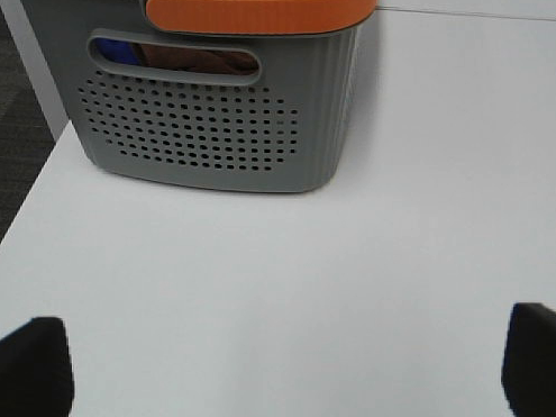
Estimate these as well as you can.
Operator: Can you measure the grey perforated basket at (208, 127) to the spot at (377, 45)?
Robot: 12.0 in
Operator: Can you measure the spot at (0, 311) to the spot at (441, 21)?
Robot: 22.4 in
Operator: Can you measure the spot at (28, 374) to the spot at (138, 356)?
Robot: 11.9 in
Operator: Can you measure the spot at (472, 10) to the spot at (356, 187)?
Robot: 13.6 in
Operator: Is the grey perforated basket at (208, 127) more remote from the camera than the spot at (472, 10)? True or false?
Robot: false
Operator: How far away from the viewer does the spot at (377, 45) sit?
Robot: 25.3 in
